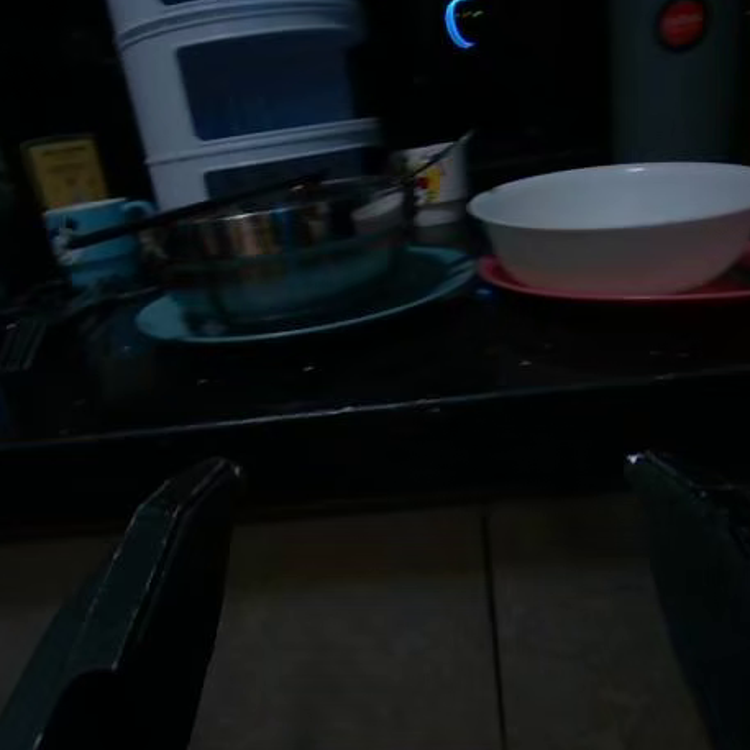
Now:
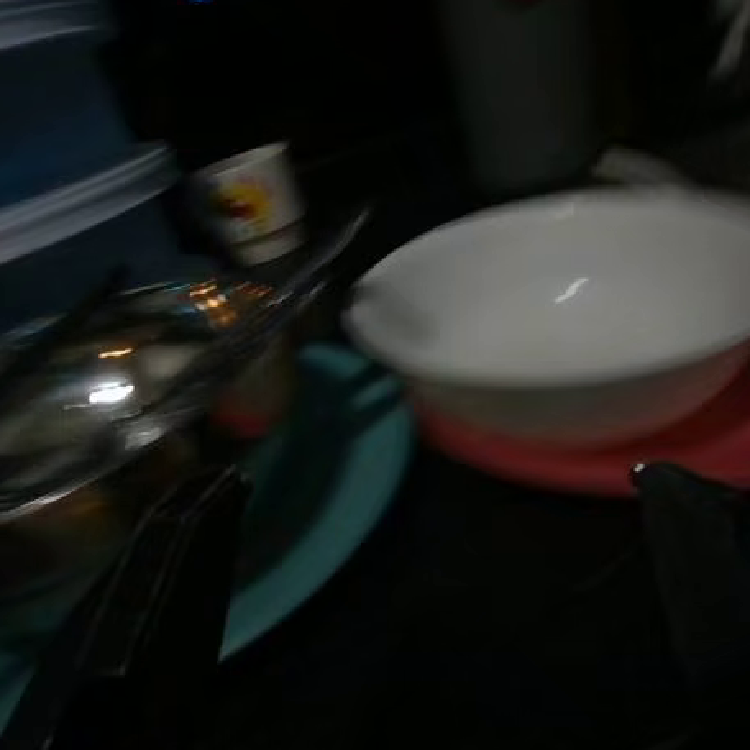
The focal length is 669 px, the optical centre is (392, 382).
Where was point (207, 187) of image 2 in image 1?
[400, 159]
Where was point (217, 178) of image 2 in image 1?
[408, 153]
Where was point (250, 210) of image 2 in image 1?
[426, 182]
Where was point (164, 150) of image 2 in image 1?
[374, 120]
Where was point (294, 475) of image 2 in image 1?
[392, 292]
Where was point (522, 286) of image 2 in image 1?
[582, 220]
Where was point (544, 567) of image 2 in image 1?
[516, 336]
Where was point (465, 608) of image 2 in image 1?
[461, 344]
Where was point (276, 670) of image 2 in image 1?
[346, 353]
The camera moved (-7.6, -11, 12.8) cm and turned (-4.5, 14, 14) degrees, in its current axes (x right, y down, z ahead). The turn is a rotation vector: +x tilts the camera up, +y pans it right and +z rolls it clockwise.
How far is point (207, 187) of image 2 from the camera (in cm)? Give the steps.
In image 1: (400, 159)
Lens distortion: small
Corrected for the turn = (400, 159) rotated by (4.5, -14, -14) degrees = (167, 115)
Disparity in y = 115 - 187 = -72 px
Pixels from centre = 115 - 382 = -267 px
Depth = (focal length * move down - pixels from centre * move ahead) / disparity = (669 * (-11) - (-267) * 12.8) / (-72) = (-7359 - (-3417.6)) / (-72) = -3941.4 / (-72) = 54.7 cm
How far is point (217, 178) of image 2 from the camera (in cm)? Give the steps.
In image 1: (408, 153)
Lens distortion: small
Corrected for the turn = (408, 153) rotated by (4.5, -14, -14) degrees = (174, 107)
Disparity in y = 107 - 178 = -71 px
Pixels from centre = 107 - 382 = -275 px
Depth = (focal length * move down - pixels from centre * move ahead) / disparity = (669 * (-11) - (-275) * 12.8) / (-71) = (-7359 - (-3520)) / (-71) = -3839 / (-71) = 54.1 cm
